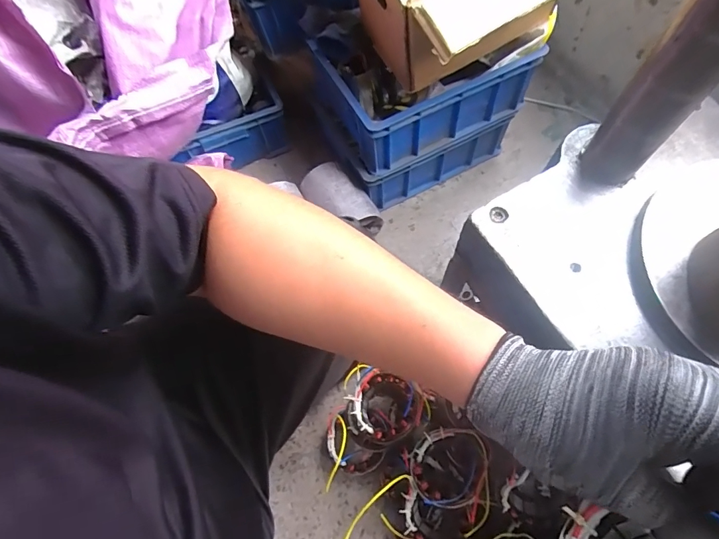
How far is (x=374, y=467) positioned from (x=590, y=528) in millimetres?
573

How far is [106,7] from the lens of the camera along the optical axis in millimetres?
640

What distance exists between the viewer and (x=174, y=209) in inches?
10.83

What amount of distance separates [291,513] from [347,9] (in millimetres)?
970

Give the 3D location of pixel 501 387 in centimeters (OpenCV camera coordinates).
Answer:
(8.1, 6.7, 21.7)

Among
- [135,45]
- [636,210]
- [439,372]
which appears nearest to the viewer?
[439,372]

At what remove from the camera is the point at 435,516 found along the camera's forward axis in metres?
0.680

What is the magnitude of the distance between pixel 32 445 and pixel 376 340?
0.182 meters

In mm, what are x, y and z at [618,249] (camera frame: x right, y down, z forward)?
(293, -22, 425)

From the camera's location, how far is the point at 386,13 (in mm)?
646

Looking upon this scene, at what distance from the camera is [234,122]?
92.9 cm

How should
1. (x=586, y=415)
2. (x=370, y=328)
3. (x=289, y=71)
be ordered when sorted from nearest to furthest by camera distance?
(x=586, y=415)
(x=370, y=328)
(x=289, y=71)

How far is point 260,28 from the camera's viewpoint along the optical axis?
839 millimetres

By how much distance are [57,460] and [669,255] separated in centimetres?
53.2

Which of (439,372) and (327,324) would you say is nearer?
(439,372)

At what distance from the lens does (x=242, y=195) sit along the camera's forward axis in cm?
29.7

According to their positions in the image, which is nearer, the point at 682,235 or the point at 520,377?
the point at 520,377

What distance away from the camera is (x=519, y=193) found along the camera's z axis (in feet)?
1.503

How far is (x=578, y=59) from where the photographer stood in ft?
3.361

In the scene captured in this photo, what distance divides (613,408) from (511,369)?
55mm

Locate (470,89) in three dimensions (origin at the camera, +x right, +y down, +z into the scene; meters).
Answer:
(0.211, -0.336, 0.743)

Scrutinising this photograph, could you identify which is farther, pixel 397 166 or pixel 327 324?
pixel 397 166

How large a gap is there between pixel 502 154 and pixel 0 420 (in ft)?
3.407
